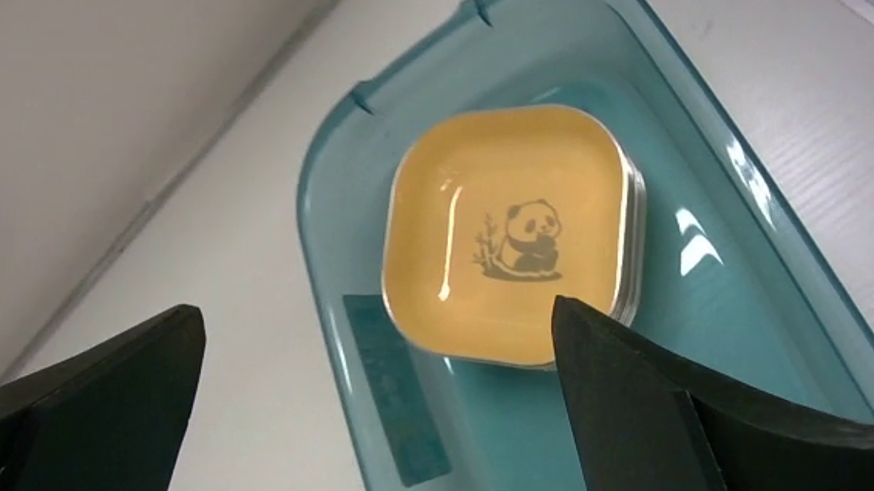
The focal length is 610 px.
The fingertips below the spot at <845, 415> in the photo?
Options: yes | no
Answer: no
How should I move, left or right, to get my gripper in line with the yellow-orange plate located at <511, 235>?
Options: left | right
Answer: right
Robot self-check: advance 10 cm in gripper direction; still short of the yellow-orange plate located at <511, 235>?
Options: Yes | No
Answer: Yes
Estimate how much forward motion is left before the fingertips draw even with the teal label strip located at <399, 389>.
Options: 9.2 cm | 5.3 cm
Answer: 9.2 cm
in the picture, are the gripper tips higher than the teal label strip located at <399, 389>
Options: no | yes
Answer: yes
